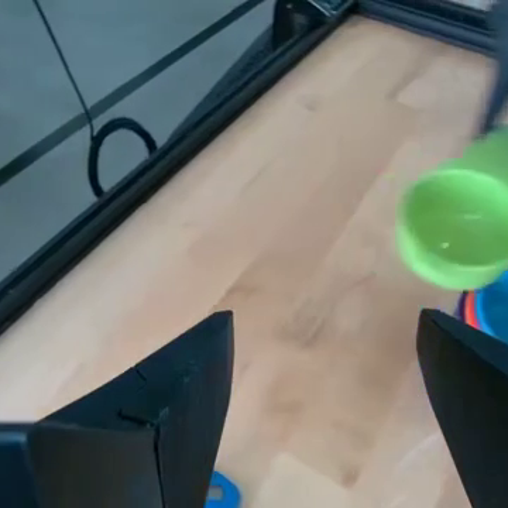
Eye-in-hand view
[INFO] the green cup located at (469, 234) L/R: right
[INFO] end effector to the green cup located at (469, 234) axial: 0.145 meters
